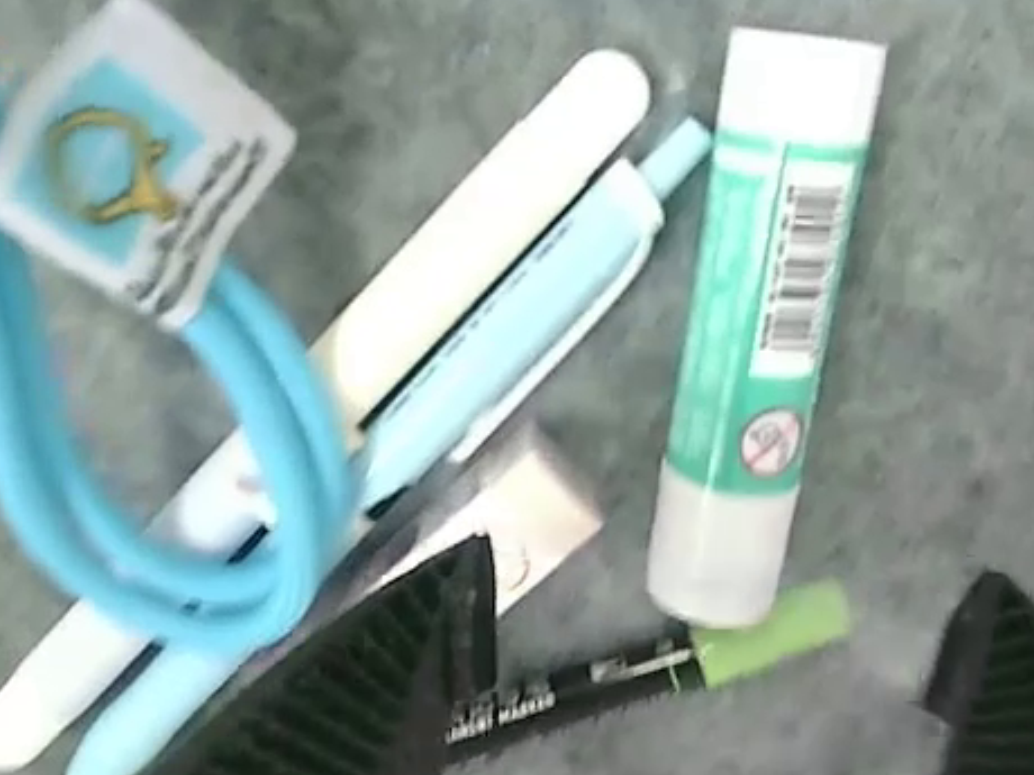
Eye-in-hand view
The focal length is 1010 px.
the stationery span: 0.085 m
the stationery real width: 0.020 m
